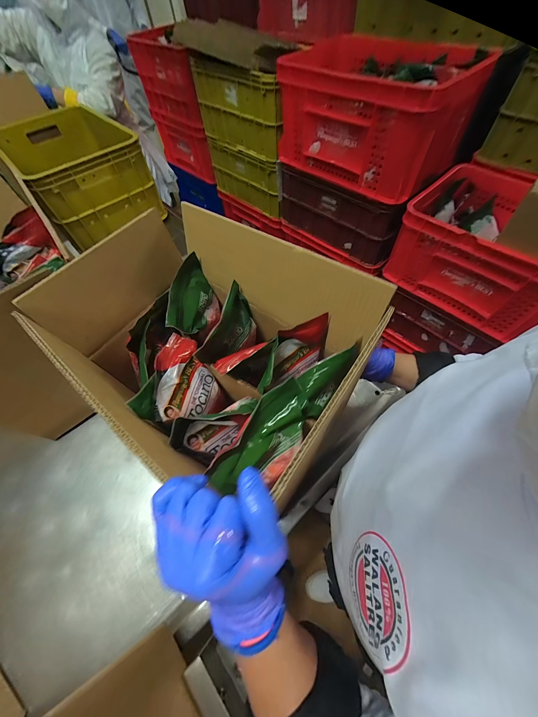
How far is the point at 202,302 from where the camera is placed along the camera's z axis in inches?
20.00

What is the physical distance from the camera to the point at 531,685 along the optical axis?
4.21 inches

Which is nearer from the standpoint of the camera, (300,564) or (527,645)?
(527,645)

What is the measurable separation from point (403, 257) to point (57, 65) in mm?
1547

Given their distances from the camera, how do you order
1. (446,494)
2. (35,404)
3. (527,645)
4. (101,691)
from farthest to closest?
(35,404), (101,691), (446,494), (527,645)

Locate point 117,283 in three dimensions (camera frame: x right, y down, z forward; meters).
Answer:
(-0.264, -0.130, 0.448)

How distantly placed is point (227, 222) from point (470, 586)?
0.47 metres

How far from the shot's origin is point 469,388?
0.23 m

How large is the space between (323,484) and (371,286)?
14.95 inches

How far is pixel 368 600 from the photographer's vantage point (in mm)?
199

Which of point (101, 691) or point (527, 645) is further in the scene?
point (101, 691)

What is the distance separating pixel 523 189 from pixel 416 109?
1.770ft

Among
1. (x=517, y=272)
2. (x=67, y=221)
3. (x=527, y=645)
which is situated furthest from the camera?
(x=67, y=221)

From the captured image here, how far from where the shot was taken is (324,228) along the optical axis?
1043 mm

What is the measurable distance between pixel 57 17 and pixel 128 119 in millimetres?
310

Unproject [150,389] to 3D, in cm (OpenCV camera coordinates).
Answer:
(-16.6, 4.4, 36.0)

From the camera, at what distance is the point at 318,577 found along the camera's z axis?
103.6 cm

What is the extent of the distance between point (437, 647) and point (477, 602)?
3.5 cm

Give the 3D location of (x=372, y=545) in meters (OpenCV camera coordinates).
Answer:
(0.084, 0.153, 0.210)

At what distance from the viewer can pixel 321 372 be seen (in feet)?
1.18

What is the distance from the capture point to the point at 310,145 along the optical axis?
88.2cm

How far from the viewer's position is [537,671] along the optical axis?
4.25 inches

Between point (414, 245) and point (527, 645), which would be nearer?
point (527, 645)
